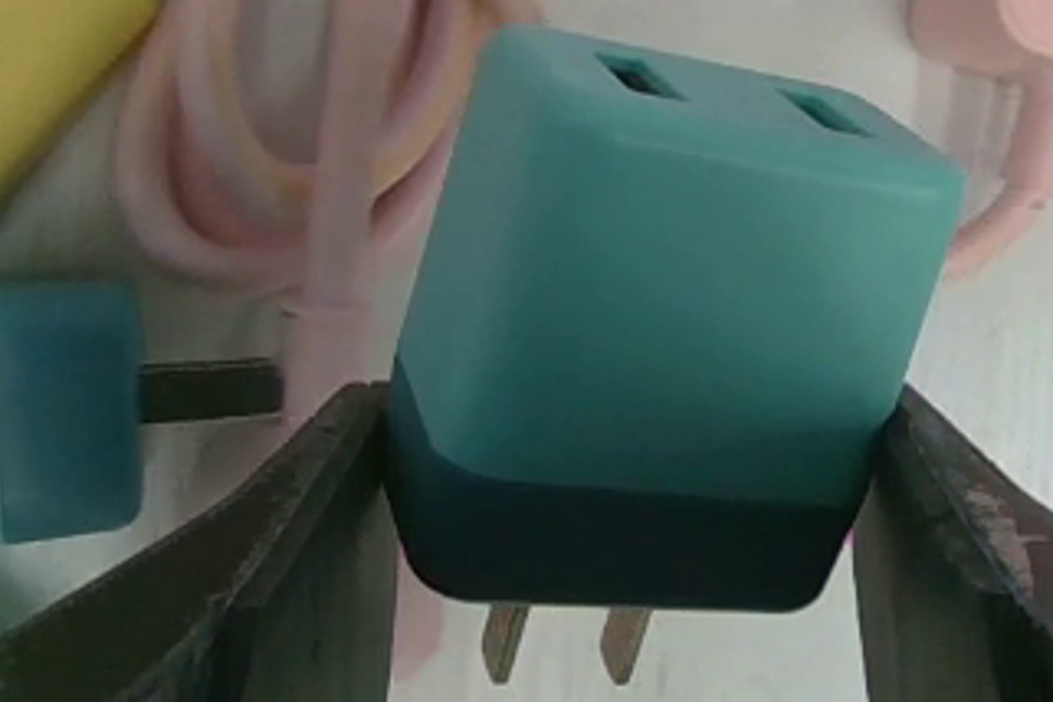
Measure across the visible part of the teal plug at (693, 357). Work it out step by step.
Real span ≈ 4.1 cm
Edge pixels: (420, 278), (886, 413)
Apparent span = √((886 − 420)² + (413 − 278)²) = 485 px
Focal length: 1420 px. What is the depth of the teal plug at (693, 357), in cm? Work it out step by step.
Depth = focal length × real span / apparent span = 1420 × 4.1 / 485 = 12.0 cm
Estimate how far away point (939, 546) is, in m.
0.101
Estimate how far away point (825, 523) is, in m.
0.125
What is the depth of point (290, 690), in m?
0.093
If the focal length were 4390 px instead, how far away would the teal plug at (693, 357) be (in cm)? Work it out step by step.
Depth = focal length × real span / apparent span = 4390 × 4.1 / 485 = 37.1 cm
